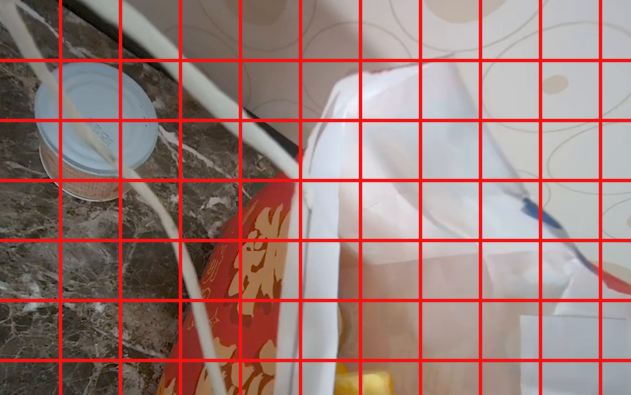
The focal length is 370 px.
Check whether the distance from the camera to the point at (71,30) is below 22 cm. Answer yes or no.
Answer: no
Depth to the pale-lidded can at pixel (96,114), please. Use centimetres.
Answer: 24.6 cm
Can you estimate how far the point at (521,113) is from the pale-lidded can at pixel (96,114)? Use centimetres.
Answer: 34.3 cm
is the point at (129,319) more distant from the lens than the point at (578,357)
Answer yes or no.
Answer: yes
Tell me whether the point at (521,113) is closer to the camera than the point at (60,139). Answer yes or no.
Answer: no
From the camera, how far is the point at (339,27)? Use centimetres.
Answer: 32.2 cm
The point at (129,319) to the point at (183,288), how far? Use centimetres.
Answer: 4.9 cm
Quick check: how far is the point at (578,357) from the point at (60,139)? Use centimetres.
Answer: 30.9 cm
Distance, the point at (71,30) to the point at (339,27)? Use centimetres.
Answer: 22.5 cm
